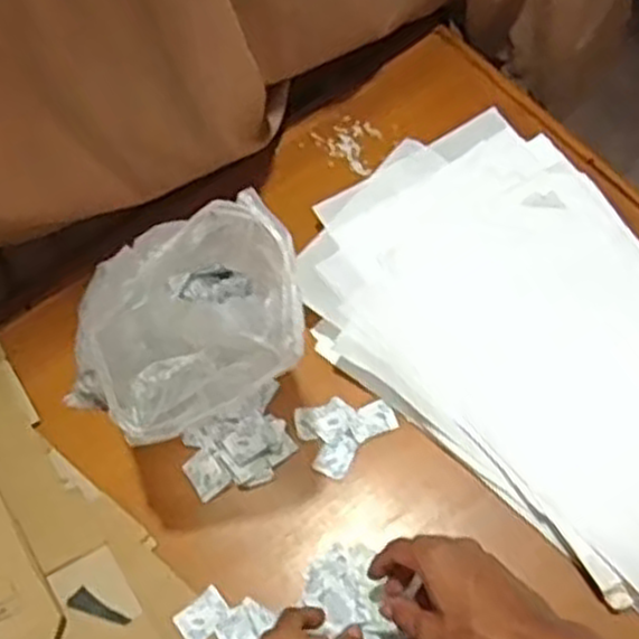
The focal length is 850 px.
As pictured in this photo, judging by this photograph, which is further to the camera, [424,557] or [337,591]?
[337,591]

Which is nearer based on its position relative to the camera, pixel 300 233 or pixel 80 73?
pixel 80 73

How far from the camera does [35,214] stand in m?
0.70

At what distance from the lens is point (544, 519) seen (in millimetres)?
678

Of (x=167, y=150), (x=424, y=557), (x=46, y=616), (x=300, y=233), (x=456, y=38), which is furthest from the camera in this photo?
(x=456, y=38)

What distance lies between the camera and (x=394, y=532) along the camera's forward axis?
0.70m

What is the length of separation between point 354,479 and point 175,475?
0.15 meters

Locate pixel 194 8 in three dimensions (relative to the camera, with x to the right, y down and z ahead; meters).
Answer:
(-0.087, -0.217, 0.597)

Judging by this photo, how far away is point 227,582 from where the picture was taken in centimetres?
68.9

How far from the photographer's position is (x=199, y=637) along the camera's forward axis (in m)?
0.67

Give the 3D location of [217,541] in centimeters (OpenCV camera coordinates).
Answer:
(-8.4, 18.3, 70.4)

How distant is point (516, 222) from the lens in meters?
0.80

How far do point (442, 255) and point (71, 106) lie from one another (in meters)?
0.35

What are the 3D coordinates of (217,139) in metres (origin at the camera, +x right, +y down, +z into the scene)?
(-0.089, -0.157, 0.745)

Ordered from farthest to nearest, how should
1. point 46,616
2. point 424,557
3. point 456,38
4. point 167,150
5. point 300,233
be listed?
point 456,38 → point 300,233 → point 167,150 → point 46,616 → point 424,557

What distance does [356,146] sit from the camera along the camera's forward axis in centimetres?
86.2

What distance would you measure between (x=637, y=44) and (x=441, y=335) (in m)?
1.20

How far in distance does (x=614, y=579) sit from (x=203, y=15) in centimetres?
51.6

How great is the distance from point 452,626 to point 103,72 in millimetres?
447

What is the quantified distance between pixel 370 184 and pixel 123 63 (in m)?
0.28

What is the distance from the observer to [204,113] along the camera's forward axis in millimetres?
702

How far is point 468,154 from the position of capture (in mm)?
825
